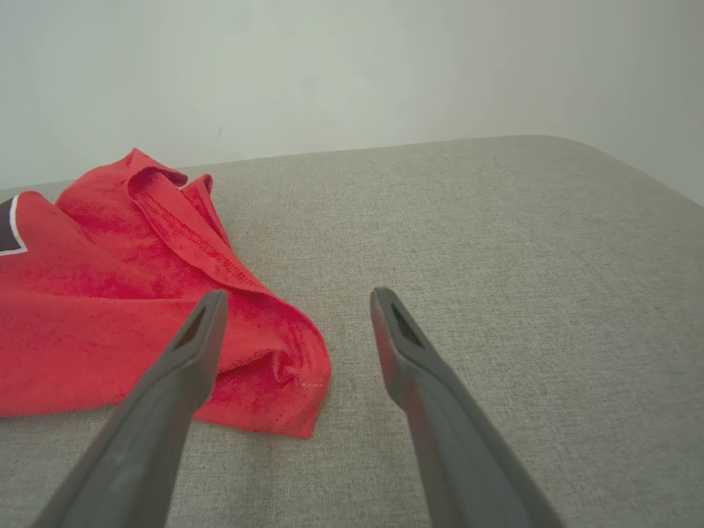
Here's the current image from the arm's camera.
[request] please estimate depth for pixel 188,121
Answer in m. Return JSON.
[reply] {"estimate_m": 0.571}
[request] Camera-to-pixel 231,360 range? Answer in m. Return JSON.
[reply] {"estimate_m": 0.160}
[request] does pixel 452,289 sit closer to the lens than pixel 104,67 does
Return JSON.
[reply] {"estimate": true}
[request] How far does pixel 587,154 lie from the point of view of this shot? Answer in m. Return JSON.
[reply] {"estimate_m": 0.421}
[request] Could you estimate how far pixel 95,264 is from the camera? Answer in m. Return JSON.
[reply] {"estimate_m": 0.192}
